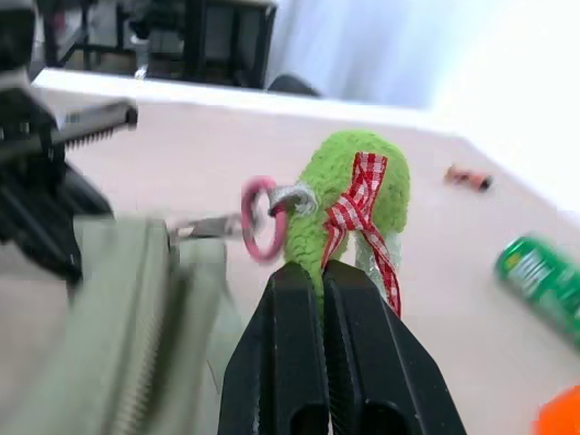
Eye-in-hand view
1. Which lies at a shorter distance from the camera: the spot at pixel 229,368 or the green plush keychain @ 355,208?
The spot at pixel 229,368.
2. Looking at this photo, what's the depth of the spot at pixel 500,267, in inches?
Approximately 17.6 inches.
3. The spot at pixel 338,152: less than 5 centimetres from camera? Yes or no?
No.
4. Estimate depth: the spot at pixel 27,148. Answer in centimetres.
Approximately 17.7 centimetres.
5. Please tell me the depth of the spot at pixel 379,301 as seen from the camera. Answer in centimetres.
Approximately 7.6 centimetres.
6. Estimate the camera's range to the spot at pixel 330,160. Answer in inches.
Approximately 4.4 inches.
